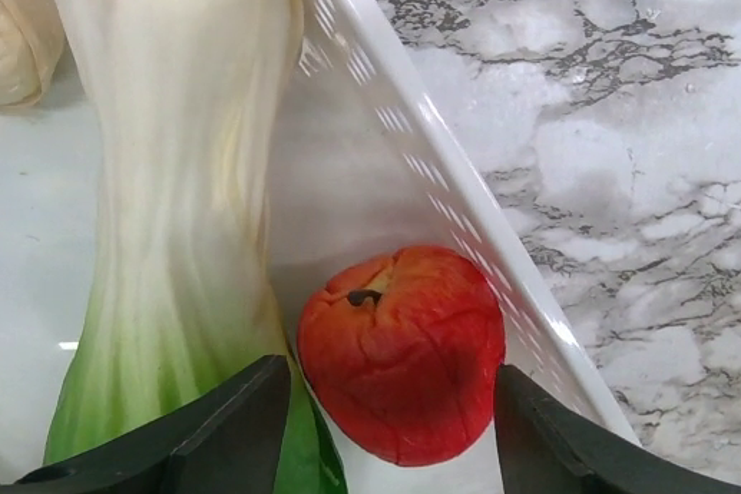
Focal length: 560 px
Please tell me the depth of the white tray @ (370,172) as seen from the camera. (in centimetres) Roughly is fine.
approx. 19 cm
I need the width of the food @ (402,337). (in centimetres) Roughly is fine.
approx. 6 cm
Depth estimate for the food @ (402,337), please. (in centimetres) Roughly is fine.
approx. 15 cm
